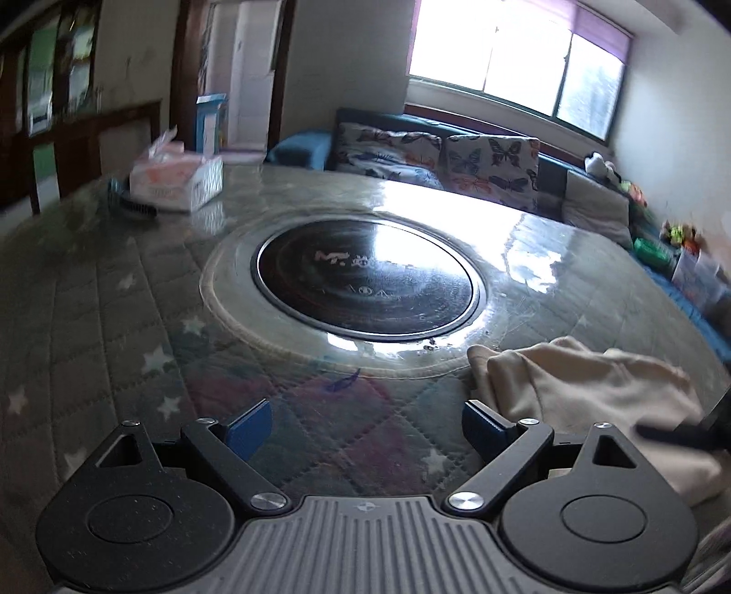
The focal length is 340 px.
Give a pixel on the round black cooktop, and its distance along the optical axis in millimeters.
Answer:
(365, 278), 326 millimeters

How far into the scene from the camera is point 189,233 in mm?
348

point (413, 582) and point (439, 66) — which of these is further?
point (439, 66)

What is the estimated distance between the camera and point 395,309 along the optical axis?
0.973 ft

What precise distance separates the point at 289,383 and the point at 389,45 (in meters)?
2.163

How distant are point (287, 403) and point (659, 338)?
18.52 inches

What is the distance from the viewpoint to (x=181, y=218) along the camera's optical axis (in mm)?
376

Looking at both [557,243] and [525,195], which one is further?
[525,195]

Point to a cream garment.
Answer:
(570,392)

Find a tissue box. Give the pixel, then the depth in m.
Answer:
(176, 181), 0.369 m

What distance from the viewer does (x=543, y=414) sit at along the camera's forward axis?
18.8cm

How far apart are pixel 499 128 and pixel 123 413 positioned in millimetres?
2742

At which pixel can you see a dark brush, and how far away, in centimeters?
[133, 208], 37.6 centimeters

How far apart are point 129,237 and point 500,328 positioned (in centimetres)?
41.9

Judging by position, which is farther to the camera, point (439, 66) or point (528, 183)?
point (439, 66)

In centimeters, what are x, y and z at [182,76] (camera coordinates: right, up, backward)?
(-125.6, 166.8, -160.0)

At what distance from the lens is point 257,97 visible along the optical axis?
3391 mm

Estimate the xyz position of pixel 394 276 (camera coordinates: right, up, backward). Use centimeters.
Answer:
(2.7, 4.6, -33.8)

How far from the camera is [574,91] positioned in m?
2.075

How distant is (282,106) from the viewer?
1.781 m

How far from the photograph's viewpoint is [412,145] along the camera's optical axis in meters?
1.728
